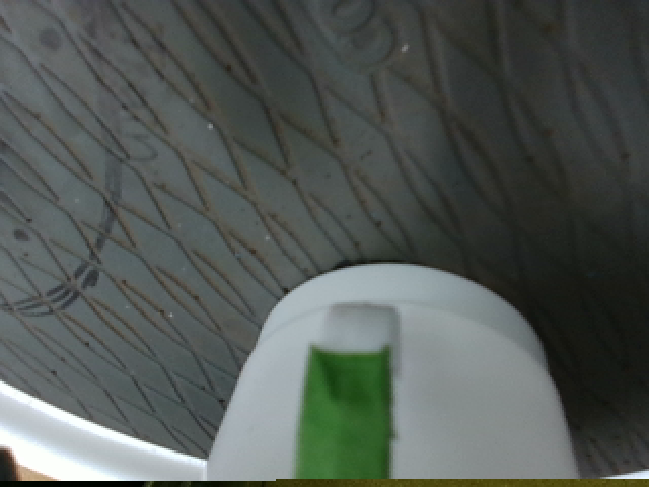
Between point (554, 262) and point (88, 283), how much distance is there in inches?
3.83

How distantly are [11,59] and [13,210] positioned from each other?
0.110 ft

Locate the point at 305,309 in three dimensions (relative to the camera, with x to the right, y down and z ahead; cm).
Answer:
(-0.6, 1.3, 12.2)

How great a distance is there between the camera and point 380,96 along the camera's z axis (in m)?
0.10

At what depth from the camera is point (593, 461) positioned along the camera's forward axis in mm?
150

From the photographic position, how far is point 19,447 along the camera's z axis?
0.533 feet

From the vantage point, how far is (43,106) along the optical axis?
0.11m

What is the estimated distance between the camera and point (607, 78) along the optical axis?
93 millimetres

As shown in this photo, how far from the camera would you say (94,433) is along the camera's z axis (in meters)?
0.17

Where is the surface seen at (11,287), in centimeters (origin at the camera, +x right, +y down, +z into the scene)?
(-7.3, 1.0, 14.0)

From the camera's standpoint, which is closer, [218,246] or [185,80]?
[185,80]

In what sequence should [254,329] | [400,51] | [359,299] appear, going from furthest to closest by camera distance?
1. [254,329]
2. [359,299]
3. [400,51]

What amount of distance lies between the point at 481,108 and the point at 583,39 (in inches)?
0.68

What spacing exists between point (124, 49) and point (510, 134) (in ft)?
0.21

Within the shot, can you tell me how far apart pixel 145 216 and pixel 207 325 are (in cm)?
3.1

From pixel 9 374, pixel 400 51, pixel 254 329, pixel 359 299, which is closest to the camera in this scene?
pixel 400 51

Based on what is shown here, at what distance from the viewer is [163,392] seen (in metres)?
0.16

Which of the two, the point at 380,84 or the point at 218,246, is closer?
the point at 380,84

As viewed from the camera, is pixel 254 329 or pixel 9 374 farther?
pixel 9 374

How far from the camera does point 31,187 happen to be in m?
0.12

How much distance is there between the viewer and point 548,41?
9.1 cm

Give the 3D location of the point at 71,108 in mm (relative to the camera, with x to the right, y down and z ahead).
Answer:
(-46, -23, 110)

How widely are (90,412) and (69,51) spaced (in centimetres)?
10.1
